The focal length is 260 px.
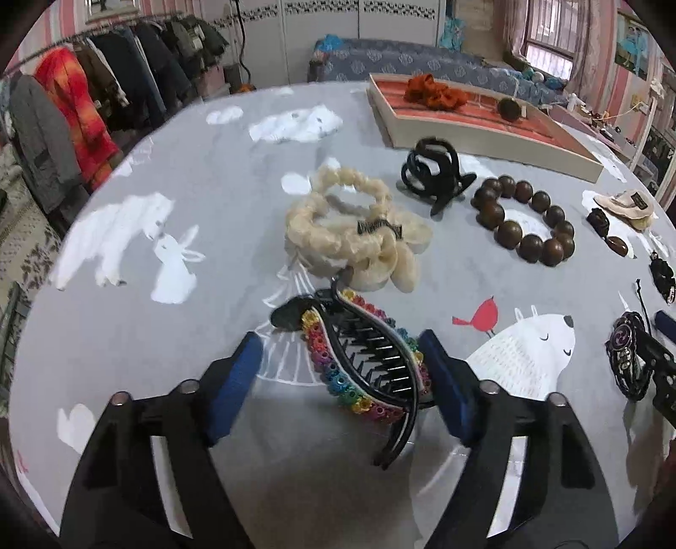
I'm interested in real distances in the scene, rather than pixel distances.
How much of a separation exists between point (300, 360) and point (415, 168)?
0.146 metres

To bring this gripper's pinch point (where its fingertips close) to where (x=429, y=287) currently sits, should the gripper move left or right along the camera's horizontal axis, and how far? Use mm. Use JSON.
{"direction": "right", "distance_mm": 51}

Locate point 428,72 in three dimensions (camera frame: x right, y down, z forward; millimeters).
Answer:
(537, -1168, 1151)

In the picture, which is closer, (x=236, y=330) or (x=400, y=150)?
(x=236, y=330)

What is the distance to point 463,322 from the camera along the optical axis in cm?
12.5

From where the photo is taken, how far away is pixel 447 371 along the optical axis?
0.269 ft

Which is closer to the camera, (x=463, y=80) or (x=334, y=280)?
(x=334, y=280)

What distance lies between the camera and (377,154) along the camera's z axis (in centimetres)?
22.7

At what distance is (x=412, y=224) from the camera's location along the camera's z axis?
0.159 meters

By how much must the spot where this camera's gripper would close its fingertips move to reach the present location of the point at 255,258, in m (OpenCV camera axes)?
(-0.050, -0.042, 0.024)

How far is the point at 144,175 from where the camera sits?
0.231m

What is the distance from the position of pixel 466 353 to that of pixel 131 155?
435mm

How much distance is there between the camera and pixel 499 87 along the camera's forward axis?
1155mm

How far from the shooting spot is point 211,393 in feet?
0.223

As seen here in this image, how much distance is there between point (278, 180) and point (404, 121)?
0.423 feet

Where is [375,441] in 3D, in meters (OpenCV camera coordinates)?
(0.016, 0.073, 0.093)

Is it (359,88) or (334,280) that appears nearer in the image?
(334,280)

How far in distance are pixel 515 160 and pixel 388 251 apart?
0.758 feet

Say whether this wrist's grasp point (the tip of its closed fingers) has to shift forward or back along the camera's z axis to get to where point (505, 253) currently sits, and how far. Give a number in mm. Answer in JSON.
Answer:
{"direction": "forward", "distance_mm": 21}

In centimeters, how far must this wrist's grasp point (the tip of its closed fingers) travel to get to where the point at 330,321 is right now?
2.7

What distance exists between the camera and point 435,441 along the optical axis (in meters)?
0.090

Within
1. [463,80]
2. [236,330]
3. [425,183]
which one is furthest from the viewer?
[463,80]

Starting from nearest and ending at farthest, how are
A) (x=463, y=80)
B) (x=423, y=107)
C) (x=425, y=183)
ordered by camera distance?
(x=425, y=183), (x=423, y=107), (x=463, y=80)

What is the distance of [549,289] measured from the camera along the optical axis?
132 millimetres

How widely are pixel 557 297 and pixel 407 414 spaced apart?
131mm

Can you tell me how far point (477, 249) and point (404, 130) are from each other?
138 mm

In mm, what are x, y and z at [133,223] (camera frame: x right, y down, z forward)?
(-185, -41, 181)
